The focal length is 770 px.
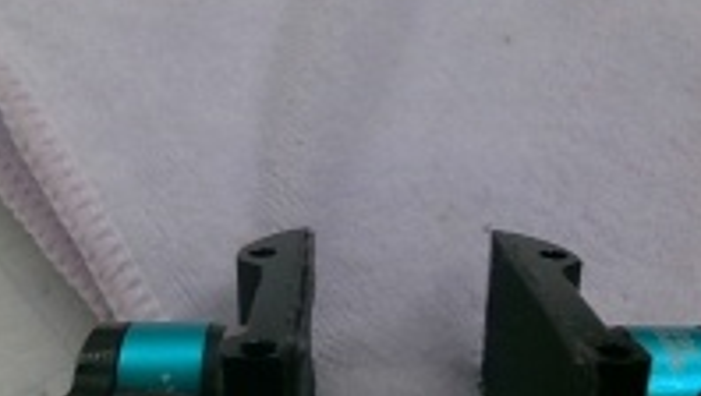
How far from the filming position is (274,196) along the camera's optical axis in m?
0.12

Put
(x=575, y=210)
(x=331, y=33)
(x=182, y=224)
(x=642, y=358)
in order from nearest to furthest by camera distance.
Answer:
(x=642, y=358)
(x=182, y=224)
(x=575, y=210)
(x=331, y=33)

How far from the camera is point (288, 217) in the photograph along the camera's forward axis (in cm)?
11.6

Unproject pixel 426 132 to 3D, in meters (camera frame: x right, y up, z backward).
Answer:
(0.014, 0.012, -0.142)

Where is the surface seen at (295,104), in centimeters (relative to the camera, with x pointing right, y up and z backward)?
(-1.0, 1.6, -13.7)

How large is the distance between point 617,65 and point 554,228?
59 millimetres

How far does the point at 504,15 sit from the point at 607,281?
0.08m

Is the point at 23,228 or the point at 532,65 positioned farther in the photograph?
the point at 532,65

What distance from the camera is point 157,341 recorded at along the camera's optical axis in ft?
0.26

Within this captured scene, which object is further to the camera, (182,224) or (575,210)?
(575,210)

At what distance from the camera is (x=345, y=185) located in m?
0.13

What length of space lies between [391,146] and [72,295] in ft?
0.20

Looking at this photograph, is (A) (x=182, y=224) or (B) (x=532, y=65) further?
(B) (x=532, y=65)

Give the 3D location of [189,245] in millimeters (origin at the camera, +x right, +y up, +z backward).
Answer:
(-22, -7, -105)

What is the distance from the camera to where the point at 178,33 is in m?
0.14

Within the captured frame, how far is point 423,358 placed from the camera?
4.00 inches

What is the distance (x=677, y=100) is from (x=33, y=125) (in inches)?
5.08

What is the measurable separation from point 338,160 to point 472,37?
0.182 ft

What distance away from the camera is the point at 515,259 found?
3.60 inches

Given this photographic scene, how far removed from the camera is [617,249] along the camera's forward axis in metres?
0.13

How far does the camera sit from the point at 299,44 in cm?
14.9

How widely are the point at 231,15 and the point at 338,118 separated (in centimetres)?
3.2

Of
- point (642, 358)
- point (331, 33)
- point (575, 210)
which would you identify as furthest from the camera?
point (331, 33)
